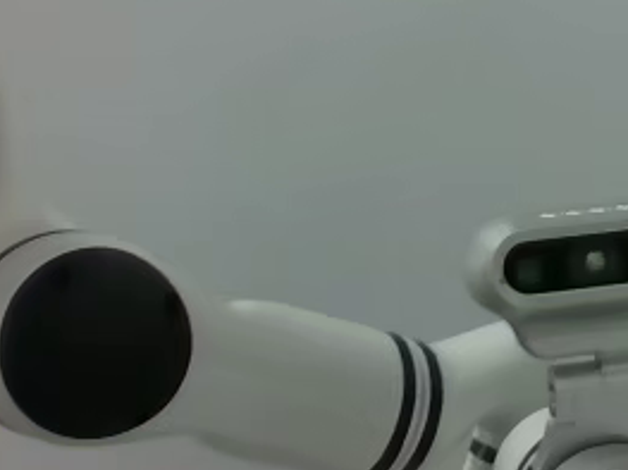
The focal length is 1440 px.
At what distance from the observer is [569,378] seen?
0.458 metres

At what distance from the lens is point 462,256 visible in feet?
2.316

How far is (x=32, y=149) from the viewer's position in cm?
74.0

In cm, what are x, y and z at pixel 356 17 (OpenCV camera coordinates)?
(2.1, -10.7, 71.3)

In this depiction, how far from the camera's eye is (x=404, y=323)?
0.711m

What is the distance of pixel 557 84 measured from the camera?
69.7cm

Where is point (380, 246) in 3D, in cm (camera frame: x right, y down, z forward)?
(3.3, 0.6, 71.3)

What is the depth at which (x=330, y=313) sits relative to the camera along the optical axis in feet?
2.353

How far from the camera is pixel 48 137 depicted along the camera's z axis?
0.740m

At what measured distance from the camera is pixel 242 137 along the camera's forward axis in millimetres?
724

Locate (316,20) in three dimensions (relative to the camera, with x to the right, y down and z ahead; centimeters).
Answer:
(0.1, -10.6, 71.6)

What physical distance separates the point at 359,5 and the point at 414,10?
0.090 feet

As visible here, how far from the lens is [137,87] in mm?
732
